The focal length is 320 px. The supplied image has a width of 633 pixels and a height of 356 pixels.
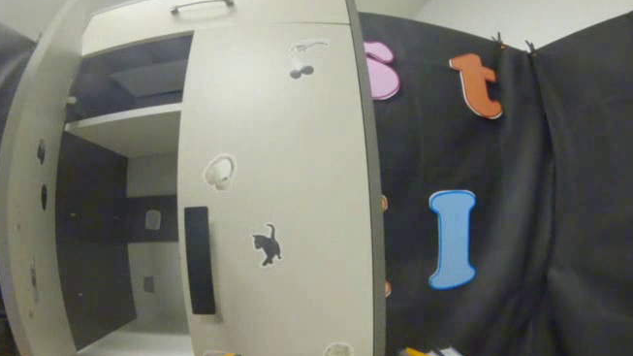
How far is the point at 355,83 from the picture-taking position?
0.440m

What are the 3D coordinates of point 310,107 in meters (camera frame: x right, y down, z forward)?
(-0.008, -0.113, 0.424)

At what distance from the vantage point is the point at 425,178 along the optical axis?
801mm

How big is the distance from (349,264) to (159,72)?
563 mm

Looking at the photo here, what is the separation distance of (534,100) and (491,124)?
22.6 centimetres

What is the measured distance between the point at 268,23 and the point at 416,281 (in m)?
0.774

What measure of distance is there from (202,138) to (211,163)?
0.044 m

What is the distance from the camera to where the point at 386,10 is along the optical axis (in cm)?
171.6

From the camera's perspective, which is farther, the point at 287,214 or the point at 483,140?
the point at 483,140

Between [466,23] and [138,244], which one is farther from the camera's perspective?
[466,23]

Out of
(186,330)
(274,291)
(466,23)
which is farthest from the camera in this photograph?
(466,23)

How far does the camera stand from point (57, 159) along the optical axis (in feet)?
1.224

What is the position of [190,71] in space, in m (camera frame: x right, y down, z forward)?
(-0.189, -0.193, 0.425)

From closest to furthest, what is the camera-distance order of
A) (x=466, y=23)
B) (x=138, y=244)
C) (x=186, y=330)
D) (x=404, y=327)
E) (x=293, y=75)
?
(x=293, y=75)
(x=186, y=330)
(x=138, y=244)
(x=404, y=327)
(x=466, y=23)

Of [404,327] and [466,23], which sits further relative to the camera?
[466,23]

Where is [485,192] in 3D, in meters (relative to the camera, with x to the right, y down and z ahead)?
(0.491, 0.031, 0.808)

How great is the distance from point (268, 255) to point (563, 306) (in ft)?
3.117

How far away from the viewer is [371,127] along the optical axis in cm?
42.5

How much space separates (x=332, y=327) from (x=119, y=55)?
0.634 metres

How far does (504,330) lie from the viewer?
0.757 m

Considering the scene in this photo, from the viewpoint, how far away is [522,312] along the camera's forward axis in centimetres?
76.5

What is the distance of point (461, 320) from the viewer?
759 millimetres

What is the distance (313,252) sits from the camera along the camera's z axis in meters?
0.380
